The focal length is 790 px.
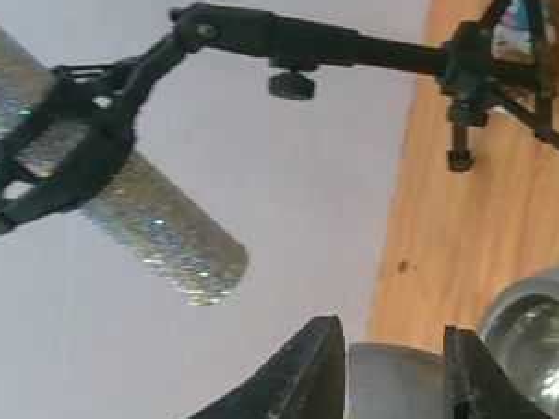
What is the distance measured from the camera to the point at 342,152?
0.618 metres

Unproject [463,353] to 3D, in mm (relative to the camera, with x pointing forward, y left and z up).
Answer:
(120, -29, -23)

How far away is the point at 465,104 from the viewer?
393mm

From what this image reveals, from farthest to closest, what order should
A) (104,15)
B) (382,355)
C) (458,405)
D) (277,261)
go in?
(277,261) > (104,15) > (382,355) > (458,405)

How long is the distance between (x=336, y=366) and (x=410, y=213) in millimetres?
470

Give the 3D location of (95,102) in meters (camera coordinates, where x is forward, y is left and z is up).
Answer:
(0.366, 0.078, 0.046)

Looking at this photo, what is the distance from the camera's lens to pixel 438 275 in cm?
53.7

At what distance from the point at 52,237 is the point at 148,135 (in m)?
0.099

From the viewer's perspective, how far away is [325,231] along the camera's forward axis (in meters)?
0.636

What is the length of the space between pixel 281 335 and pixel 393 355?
527 mm

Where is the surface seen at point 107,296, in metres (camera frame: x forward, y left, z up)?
(0.618, 0.124, -0.065)

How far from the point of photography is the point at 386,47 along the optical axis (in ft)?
1.243

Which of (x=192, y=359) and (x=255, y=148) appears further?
(x=192, y=359)

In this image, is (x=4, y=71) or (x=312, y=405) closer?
(x=312, y=405)

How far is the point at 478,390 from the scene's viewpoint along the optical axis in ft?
0.336

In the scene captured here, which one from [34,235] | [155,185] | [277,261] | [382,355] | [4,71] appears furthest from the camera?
[277,261]

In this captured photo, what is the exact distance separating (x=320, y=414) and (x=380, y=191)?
1.712 feet

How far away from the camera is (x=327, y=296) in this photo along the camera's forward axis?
2.143 feet

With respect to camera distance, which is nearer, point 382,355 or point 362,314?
point 382,355

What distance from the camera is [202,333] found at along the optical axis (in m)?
0.642

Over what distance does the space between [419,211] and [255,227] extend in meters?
0.129

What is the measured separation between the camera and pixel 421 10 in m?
0.594

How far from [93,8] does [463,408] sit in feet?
1.654
